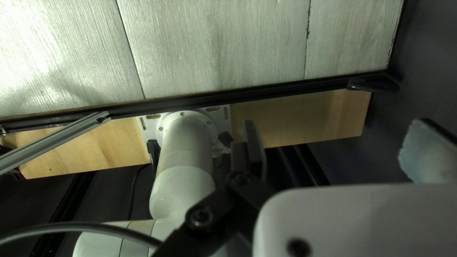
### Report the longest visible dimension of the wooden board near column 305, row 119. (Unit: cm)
28.6 cm.

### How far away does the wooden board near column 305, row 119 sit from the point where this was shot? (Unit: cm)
54.0 cm.

